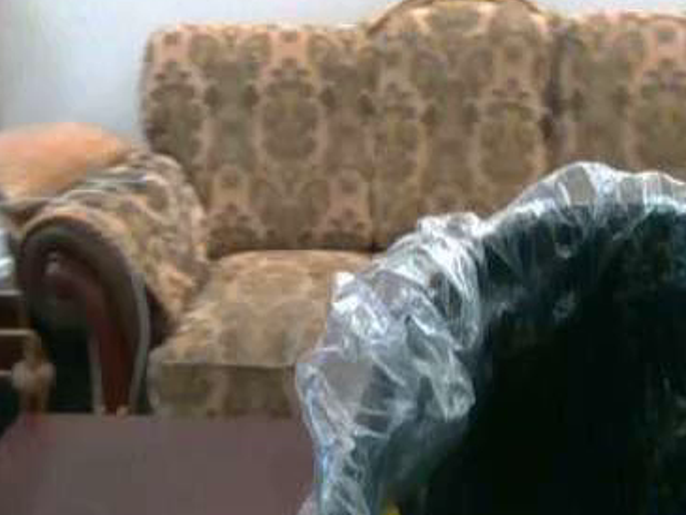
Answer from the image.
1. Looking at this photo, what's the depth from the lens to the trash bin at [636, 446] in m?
0.286 m
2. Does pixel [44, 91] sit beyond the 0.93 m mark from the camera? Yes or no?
yes
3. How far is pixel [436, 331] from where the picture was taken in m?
0.225 m
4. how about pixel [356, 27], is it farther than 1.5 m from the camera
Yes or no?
yes
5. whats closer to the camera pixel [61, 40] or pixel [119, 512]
pixel [119, 512]
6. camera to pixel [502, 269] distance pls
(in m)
0.267 m
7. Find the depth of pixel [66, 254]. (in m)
1.425 m
